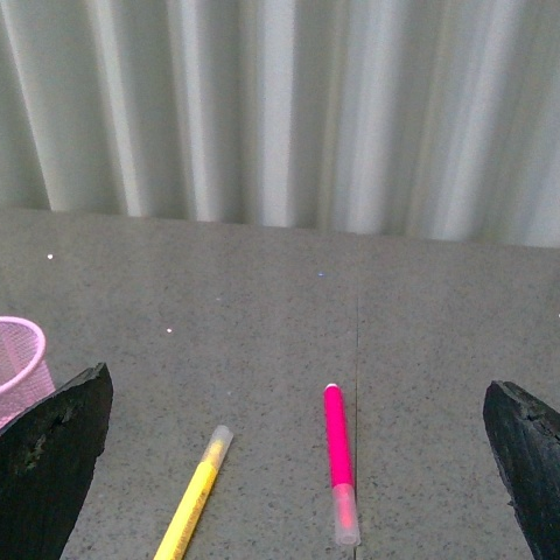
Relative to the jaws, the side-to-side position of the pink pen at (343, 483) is 0.049 meters right.
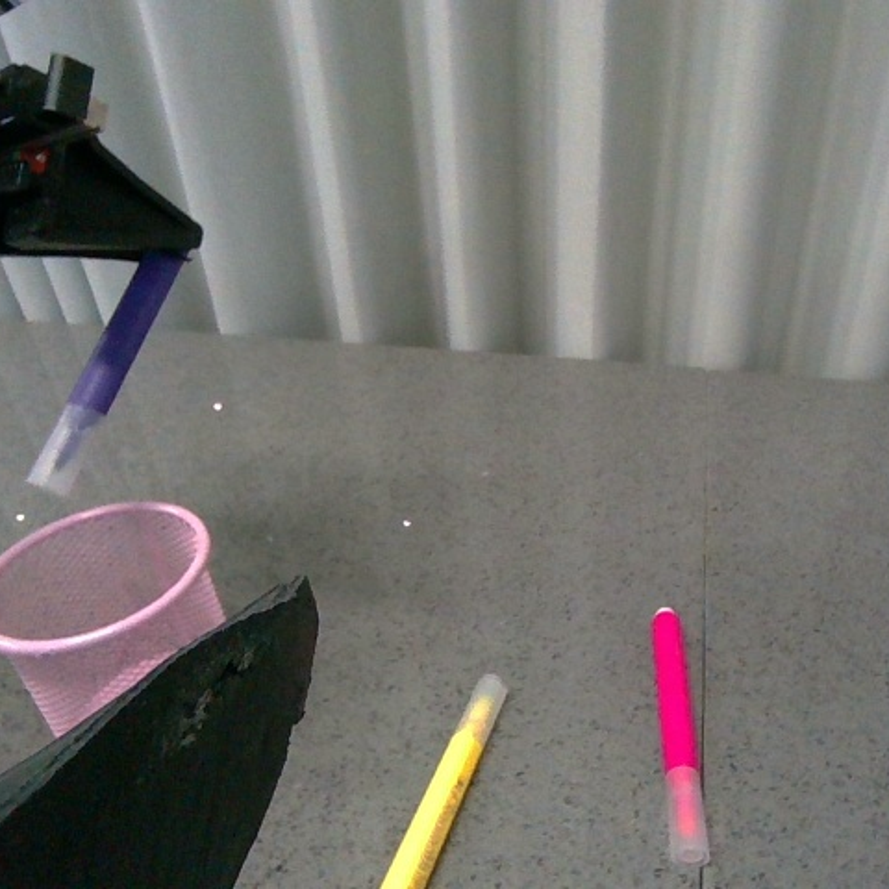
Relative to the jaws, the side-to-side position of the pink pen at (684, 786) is 0.048 meters right.
